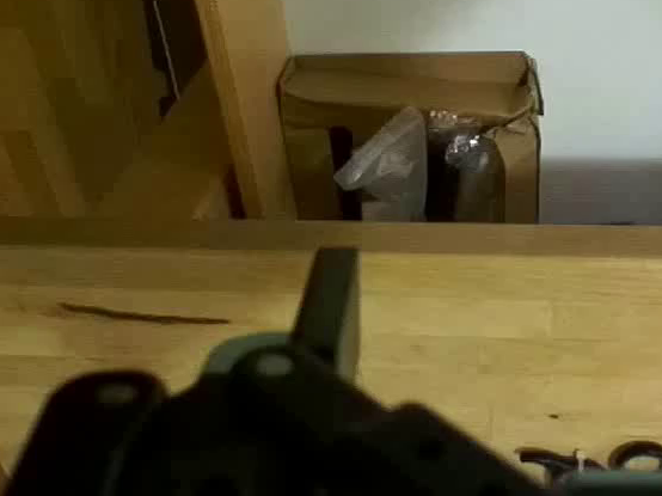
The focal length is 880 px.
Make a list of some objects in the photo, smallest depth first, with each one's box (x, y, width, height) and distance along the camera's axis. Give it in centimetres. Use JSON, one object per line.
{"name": "clear plastic bag", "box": [335, 108, 93, 113], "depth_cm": 50.4}
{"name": "small cardboard box", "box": [278, 53, 265, 170], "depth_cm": 51.4}

